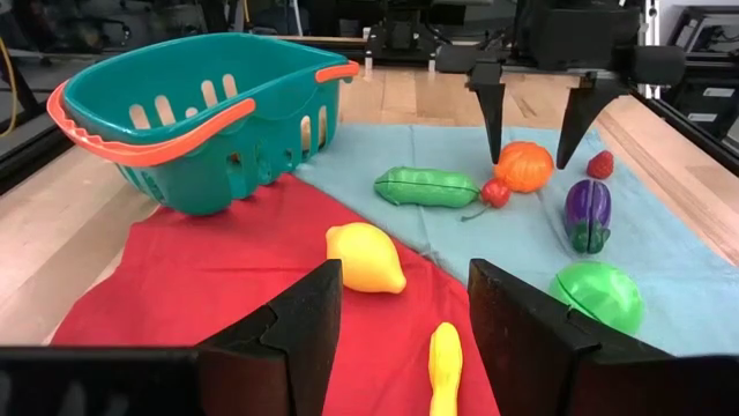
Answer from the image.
Prompt: Based on this camera view, which vertical direction (down or up) increases the gripper's clearance from the green fruit at (598,292)?
Response: Up.

Prompt: Is the end effector offset to the right relative to the green fruit at (598,292)? True or false?
Response: False.

Prompt: I need the green fruit at (598,292) at the lemon at (364,257). Do I move it left or right in the picture?
Response: Left.

Prompt: Need to move the gripper toward the red berry at (601,164) — which way sideways should it go?
Response: Right.

Prompt: On screen, must the red berry at (601,164) move down or up to reach the lemon at (364,257)?
Response: Down.

